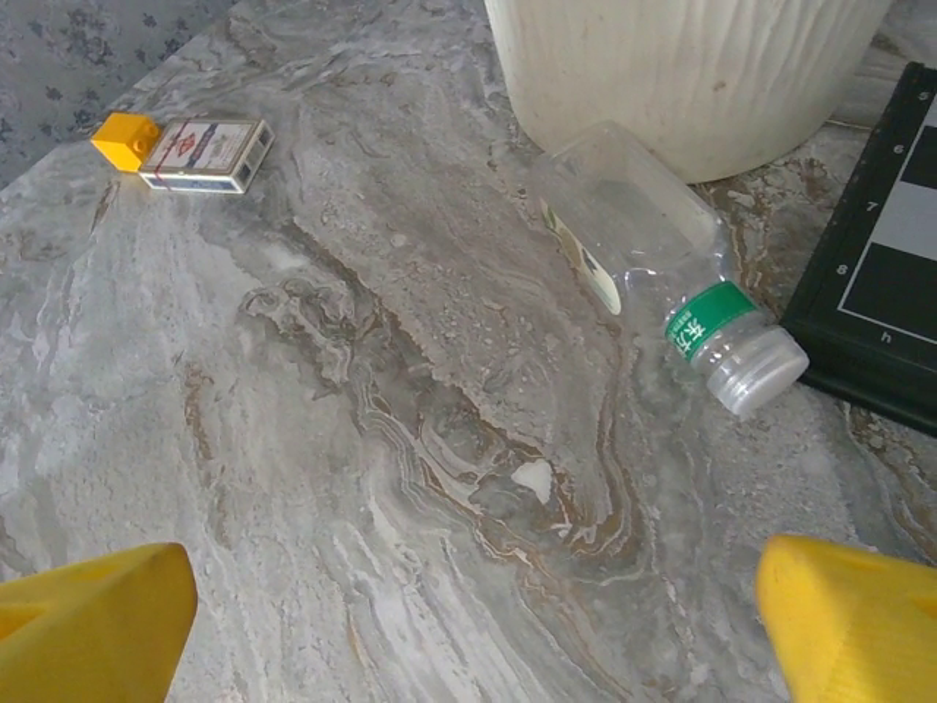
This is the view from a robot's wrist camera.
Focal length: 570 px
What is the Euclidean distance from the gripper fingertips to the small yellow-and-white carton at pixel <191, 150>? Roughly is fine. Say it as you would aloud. four hundred forty-two millimetres
